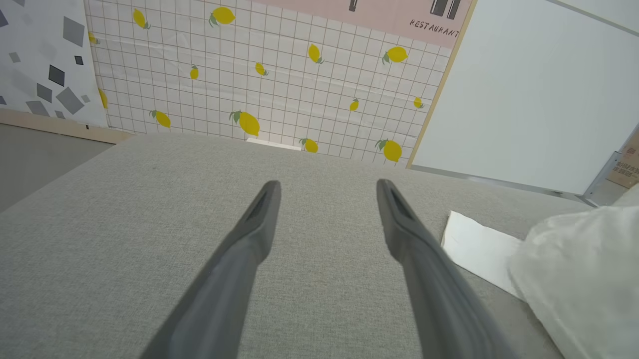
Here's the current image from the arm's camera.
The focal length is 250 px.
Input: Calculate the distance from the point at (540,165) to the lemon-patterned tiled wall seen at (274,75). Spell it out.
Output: fifty-five inches
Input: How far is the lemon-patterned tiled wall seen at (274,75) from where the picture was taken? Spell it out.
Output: thirty-four inches
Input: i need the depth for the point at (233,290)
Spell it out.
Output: three inches
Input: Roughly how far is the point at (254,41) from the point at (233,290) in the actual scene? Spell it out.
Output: thirty-six inches
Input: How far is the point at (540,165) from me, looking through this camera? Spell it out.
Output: forty-eight inches
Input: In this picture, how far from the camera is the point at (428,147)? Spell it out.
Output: forty-six inches
